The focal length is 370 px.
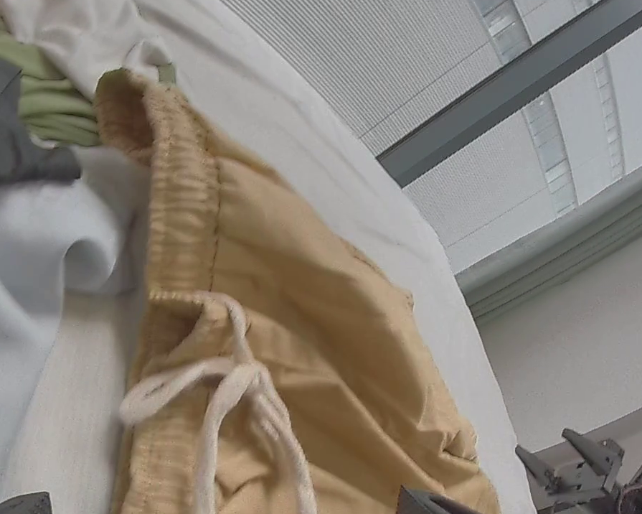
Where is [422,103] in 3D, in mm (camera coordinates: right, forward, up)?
(392, 1394, 570)

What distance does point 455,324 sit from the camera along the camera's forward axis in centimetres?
84.3

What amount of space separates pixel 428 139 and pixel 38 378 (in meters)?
1.52

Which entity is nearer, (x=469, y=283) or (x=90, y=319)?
(x=90, y=319)

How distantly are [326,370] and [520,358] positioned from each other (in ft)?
6.75

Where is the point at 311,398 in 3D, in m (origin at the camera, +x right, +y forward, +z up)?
(-0.003, 0.176, -0.069)

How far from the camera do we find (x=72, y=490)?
0.275ft

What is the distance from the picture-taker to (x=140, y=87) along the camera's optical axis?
5.97 inches

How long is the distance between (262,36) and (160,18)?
2.675 ft

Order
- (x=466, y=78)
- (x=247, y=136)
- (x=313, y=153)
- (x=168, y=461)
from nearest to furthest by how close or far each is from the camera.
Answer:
(x=168, y=461)
(x=247, y=136)
(x=313, y=153)
(x=466, y=78)

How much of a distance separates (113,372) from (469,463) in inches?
12.76

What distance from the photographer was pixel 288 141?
0.47 metres

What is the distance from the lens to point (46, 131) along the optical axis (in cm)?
15.0

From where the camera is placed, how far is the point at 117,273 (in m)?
0.14

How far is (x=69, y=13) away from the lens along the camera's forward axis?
177mm

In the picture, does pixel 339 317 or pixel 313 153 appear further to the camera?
pixel 313 153

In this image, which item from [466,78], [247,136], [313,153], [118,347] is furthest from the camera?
[466,78]

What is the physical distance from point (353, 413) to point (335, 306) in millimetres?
59

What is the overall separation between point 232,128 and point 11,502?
13.59 inches

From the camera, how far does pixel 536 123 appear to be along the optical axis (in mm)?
1414

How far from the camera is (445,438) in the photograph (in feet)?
0.82

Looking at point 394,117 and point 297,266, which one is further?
point 394,117

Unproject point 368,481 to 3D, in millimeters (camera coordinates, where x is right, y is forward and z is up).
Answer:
(35, 204, -133)
